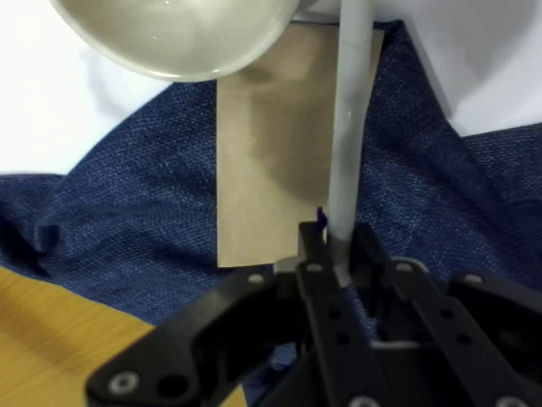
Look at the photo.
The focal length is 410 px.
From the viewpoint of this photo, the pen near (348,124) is 14.8cm away.
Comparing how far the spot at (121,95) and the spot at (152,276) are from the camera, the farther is the spot at (152,276).
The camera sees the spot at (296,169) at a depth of 30.0cm.
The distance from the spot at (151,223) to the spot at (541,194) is 32.3cm.
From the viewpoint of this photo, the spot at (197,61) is 22.1cm away.
